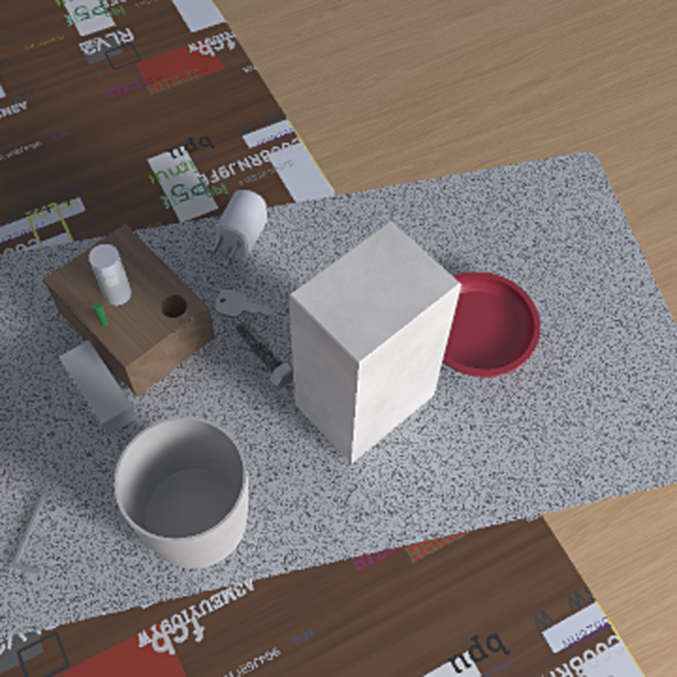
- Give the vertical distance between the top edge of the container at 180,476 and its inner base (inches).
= 2.5
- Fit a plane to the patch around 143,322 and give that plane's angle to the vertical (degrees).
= 90
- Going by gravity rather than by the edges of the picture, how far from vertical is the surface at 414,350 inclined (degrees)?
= 0
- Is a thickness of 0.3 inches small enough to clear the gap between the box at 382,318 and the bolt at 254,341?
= yes
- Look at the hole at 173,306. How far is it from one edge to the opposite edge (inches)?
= 0.6
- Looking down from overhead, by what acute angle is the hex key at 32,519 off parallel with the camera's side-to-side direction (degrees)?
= 76
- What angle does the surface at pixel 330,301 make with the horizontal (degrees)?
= 0
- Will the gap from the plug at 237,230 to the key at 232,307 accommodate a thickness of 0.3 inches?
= yes
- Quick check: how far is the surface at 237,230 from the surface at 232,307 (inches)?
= 2.0
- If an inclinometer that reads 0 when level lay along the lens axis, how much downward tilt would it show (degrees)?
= 61
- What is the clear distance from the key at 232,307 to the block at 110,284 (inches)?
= 0.5
